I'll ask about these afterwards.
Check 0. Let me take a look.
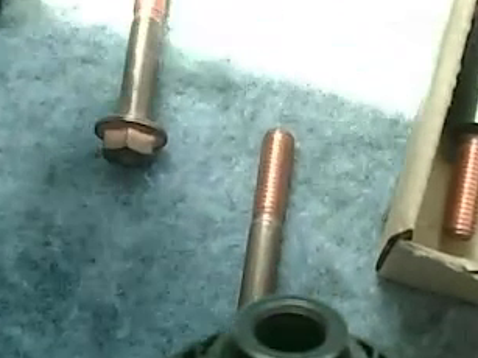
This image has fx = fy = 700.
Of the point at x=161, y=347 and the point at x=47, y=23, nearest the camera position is the point at x=161, y=347.
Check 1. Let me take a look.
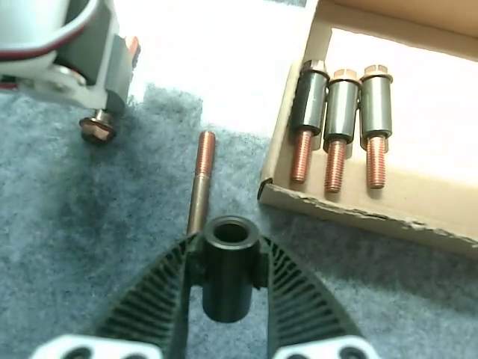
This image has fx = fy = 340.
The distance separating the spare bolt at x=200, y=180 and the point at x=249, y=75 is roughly three inches.
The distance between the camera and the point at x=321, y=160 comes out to eight inches.
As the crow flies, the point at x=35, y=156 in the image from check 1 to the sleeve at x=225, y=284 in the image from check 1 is six inches.
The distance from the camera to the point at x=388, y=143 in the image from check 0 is eight inches.
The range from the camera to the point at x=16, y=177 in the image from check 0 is nine inches.
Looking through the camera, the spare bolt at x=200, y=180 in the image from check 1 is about eight inches away.
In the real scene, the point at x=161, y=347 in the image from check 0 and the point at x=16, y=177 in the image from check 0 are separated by three inches, point to point.
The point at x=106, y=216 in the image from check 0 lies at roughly eight inches from the camera.
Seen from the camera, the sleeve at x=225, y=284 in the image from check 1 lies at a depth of five inches.
